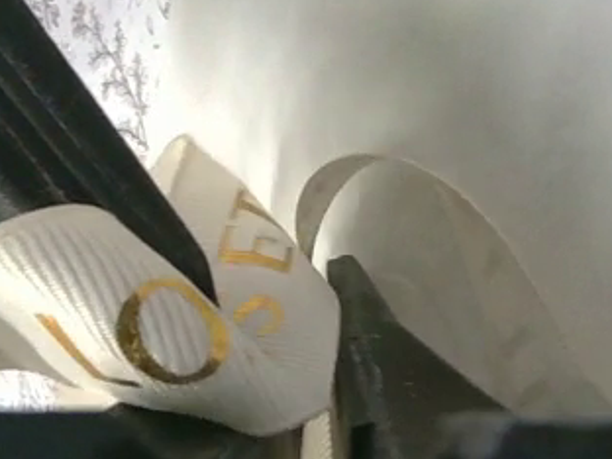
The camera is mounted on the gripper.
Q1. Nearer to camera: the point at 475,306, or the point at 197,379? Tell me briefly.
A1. Looks like the point at 197,379.

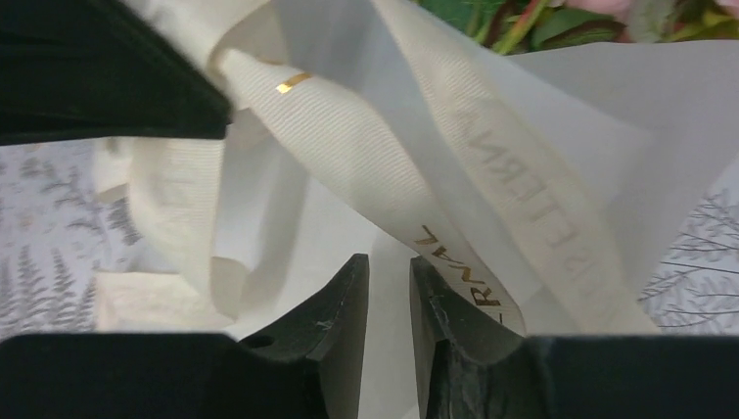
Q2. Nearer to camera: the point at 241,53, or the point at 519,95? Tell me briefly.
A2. Looks like the point at 241,53.

